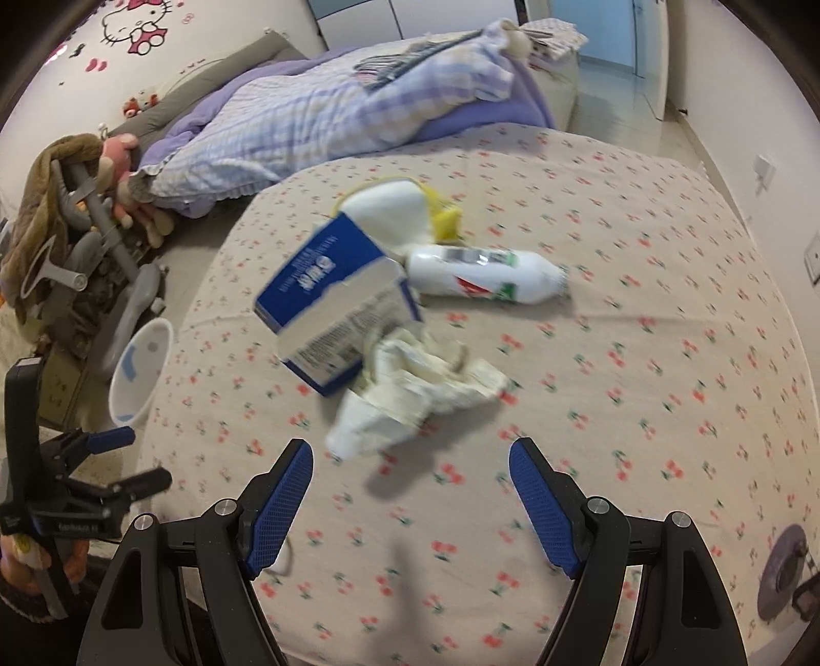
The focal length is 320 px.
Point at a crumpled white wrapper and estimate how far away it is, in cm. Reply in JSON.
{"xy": [415, 384], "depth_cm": 16.7}
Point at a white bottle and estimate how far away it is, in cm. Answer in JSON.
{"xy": [487, 273], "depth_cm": 20.9}
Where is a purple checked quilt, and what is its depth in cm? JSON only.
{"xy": [358, 103], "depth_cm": 34.9}
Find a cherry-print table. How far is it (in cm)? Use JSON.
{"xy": [640, 333], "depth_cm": 19.4}
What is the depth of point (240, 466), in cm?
21.7
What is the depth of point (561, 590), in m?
0.133
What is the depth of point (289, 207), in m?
0.387
